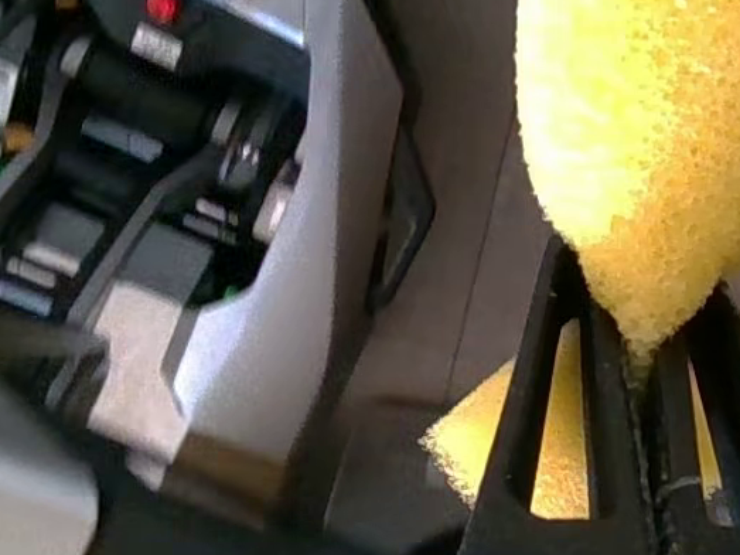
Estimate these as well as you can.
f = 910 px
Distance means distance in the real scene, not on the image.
Measure pixel (169,245) to pixel (225,85), straight line. 0.232 metres
Measure pixel (71,247) to pixel (67,235), straight line. 0.016 metres
Measure pixel (444,266) to pixel (323,353), straight line. 0.294 metres
Estimate how far from the lens pixel (323,353) is. 1.041 metres
Checking: how far is pixel (490,95) from my camera right now? 1.165 metres
Tell me which of pixel (225,85) and pixel (444,266) is more distant from the lens. Pixel (444,266)
How far back from the lens is pixel (169,245)? 1.108 metres
Depth reading at pixel (71,247)? 0.903 metres
